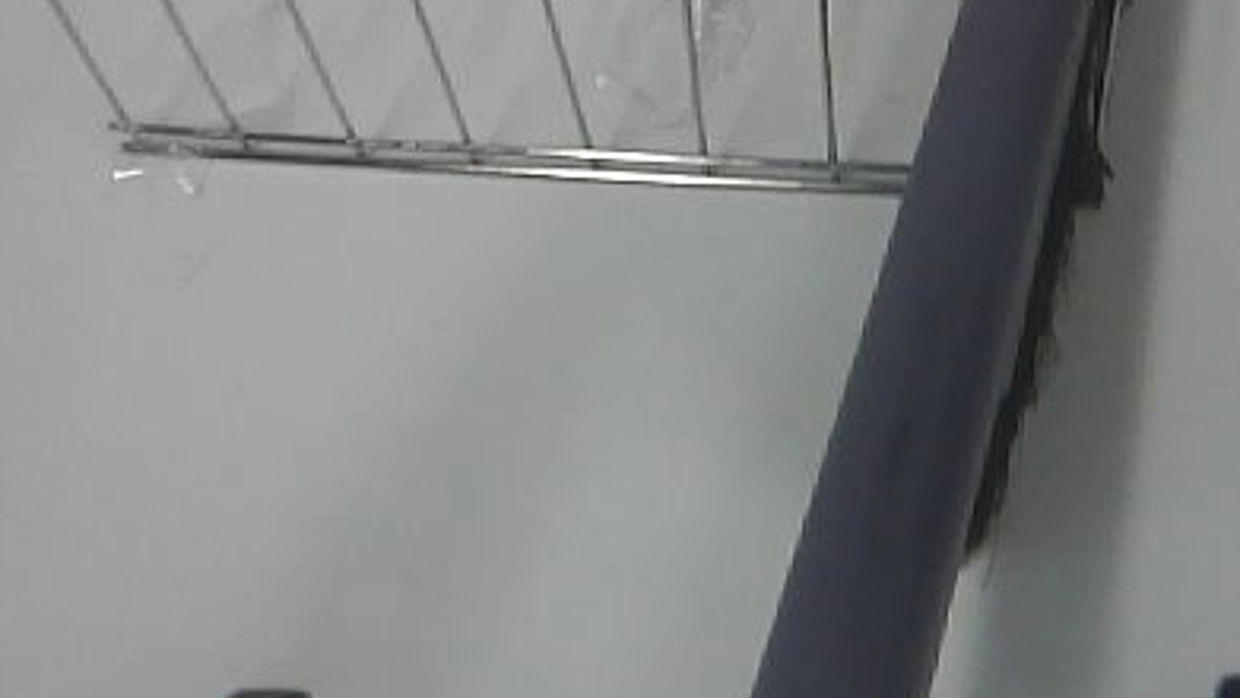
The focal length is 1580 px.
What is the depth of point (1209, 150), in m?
0.46
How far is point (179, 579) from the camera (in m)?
0.43
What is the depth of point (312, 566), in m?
0.42
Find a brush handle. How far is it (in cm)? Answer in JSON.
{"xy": [838, 693], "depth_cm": 25.9}
